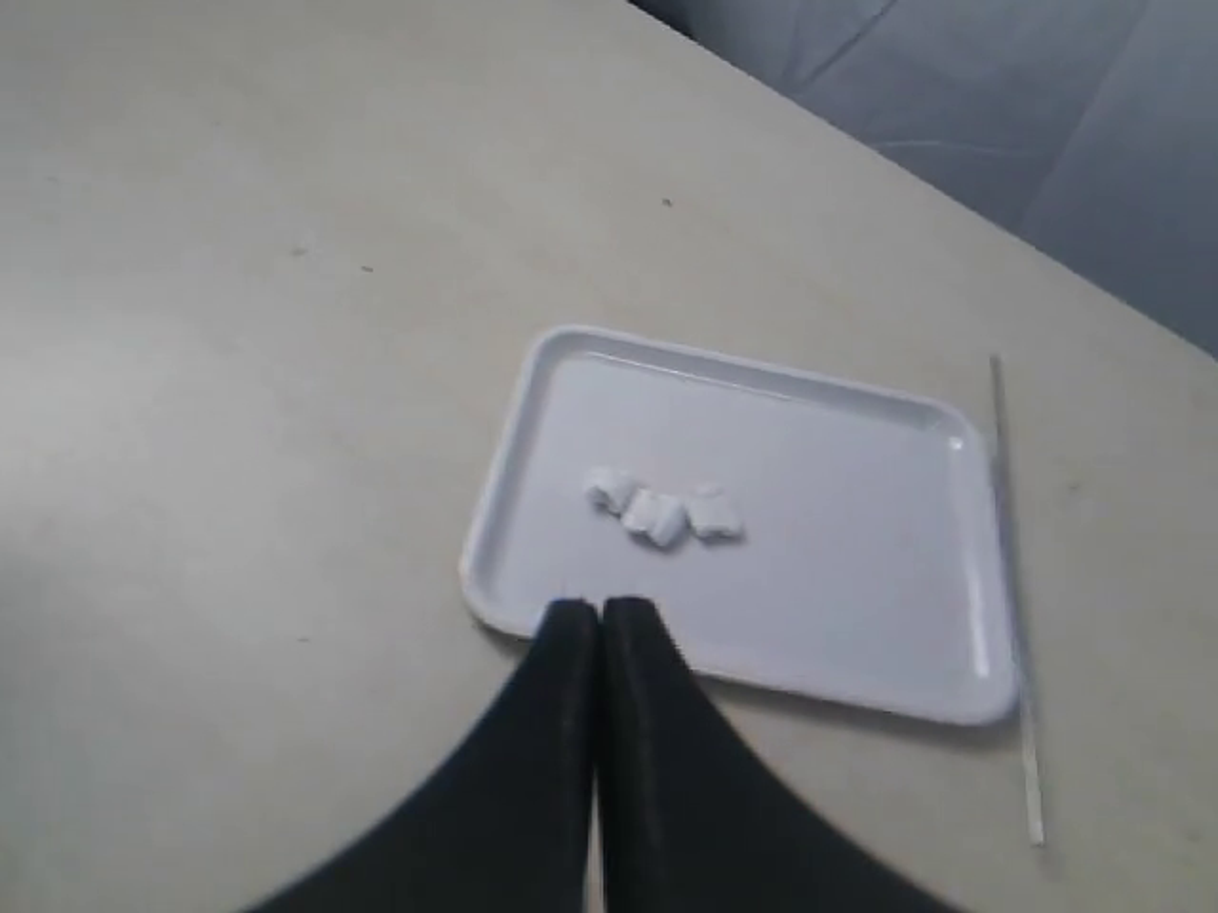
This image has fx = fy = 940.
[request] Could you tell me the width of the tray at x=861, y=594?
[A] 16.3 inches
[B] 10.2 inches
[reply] B
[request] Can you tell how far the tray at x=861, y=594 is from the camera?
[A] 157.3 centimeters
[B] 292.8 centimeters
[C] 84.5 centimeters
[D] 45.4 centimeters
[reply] D
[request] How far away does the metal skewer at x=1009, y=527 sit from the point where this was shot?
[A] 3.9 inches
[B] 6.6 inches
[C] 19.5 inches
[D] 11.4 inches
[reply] C
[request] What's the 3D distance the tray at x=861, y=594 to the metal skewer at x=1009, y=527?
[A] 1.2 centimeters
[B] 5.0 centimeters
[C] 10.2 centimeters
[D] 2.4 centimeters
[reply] C
